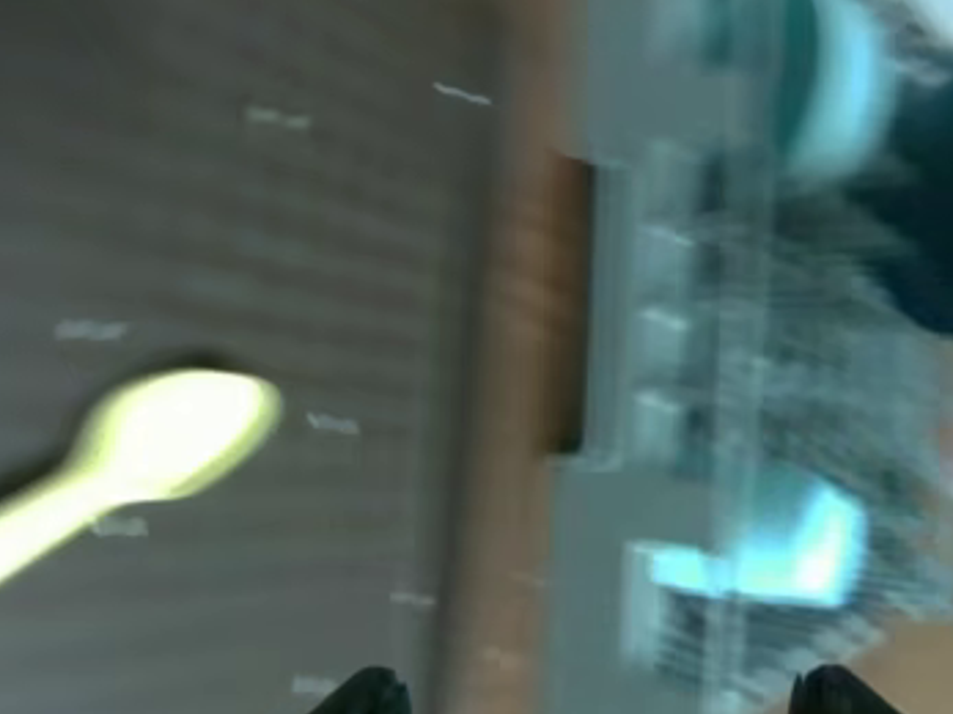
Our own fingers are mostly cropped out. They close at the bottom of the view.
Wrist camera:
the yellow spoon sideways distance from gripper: Left by 5.0 in.
